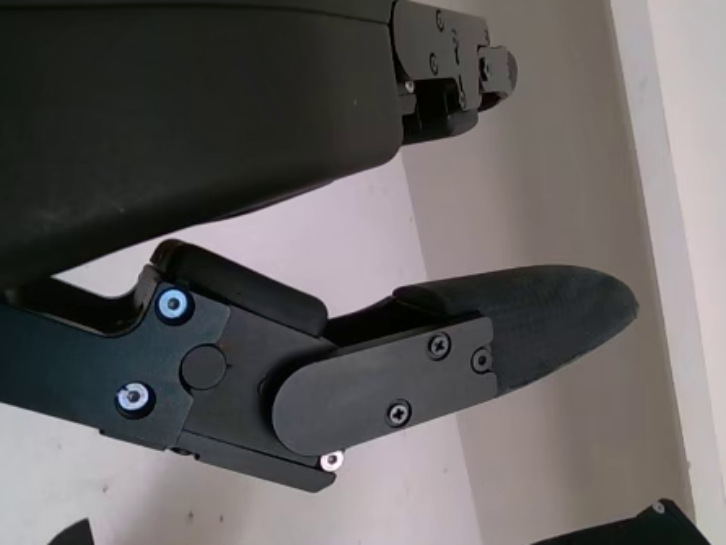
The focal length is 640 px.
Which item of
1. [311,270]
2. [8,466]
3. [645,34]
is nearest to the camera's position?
[8,466]

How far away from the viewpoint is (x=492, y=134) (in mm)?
642

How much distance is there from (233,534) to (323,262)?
211mm

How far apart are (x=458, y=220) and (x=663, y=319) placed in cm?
22.1

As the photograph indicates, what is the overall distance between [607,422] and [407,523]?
24.6 cm

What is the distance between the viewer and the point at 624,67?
0.59 metres

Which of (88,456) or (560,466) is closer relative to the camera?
(88,456)

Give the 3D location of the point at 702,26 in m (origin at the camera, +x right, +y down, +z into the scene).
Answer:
(0.304, -0.220, 0.584)

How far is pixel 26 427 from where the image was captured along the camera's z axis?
0.733ft

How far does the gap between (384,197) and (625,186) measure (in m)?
0.23

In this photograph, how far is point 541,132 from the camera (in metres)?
0.63

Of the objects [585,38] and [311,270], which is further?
[585,38]

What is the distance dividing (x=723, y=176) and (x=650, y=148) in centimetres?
7.5

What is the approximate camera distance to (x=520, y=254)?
65.2 cm

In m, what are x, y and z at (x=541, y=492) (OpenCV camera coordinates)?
(0.194, 0.240, 0.687)

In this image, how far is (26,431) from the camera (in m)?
0.22

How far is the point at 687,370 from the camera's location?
2.040ft

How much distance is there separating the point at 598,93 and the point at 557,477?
395 mm

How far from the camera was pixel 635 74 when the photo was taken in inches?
23.23

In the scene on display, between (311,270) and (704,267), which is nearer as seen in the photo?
(311,270)

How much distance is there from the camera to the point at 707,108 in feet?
1.95

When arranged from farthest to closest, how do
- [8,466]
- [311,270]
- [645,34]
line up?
[645,34]
[311,270]
[8,466]

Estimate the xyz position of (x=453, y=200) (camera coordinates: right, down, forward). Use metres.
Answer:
(0.093, -0.073, 0.665)
